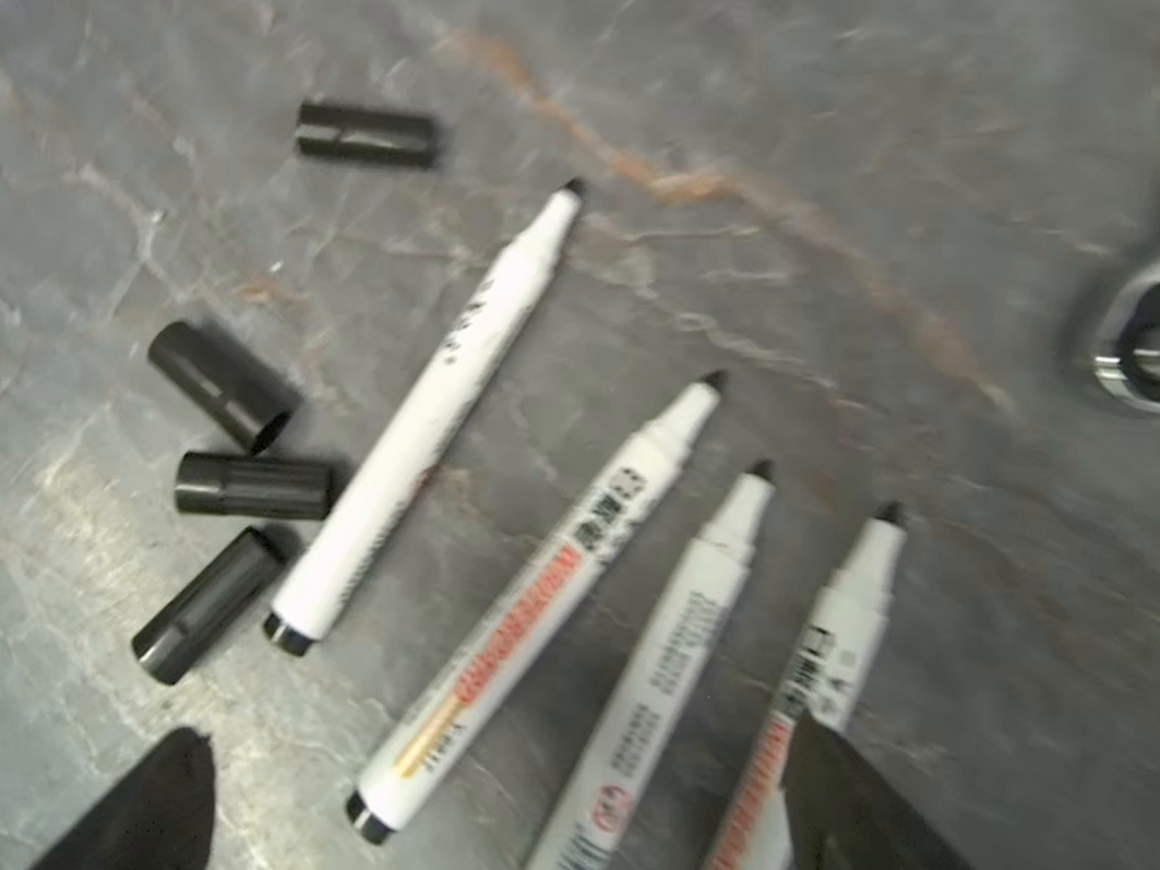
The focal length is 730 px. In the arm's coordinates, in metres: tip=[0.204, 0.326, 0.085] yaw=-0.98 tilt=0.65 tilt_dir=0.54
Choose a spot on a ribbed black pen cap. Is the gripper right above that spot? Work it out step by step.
Ribbed black pen cap: at (222, 486)
Going straight down, the gripper lands at: (484, 664)
Gap right in the picture ≈ -0.060 m
Gap up in the picture ≈ 0.037 m
Picture right, in the arm's axes = (cos(yaw), sin(yaw)) = (cos(-0.98), sin(-0.98)) = (0.557, -0.830)
Picture up, in the arm's axes = (-sin(yaw), cos(yaw)) = (0.830, 0.557)
Move = gap right * picture right + gap up * picture up = -0.060 * (0.557, -0.830) + 0.037 * (0.830, 0.557) = (-0.003, 0.070) m
New position = tip + move = (0.204, 0.326) + (-0.003, 0.070) = (0.201, 0.396) m
Distance to move = sqrt((-0.003)^2 + 0.070^2) = 0.070 m
Lined up (within 0.02 m)? 0.070 >= 0.02, so no
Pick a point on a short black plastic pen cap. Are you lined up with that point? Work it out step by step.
Short black plastic pen cap: at (178, 635)
Going straight down, the gripper lands at: (484, 664)
Gap right in the picture ≈ -0.067 m
Gap up in the picture ≈ 0.006 m
Picture right, in the arm's axes = (cos(yaw), sin(yaw)) = (cos(-0.98), sin(-0.98)) = (0.557, -0.830)
Picture up, in the arm's axes = (-sin(yaw), cos(yaw)) = (0.830, 0.557)
Move = gap right * picture right + gap up * picture up = -0.067 * (0.557, -0.830) + 0.006 * (0.830, 0.557) = (-0.032, 0.059) m
New position = tip + move = (0.204, 0.326) + (-0.032, 0.059) = (0.172, 0.385) m
Distance to move = sqrt((-0.032)^2 + 0.059^2) = 0.067 m
Lined up (within 0.02 m)? 0.067 >= 0.02, so no
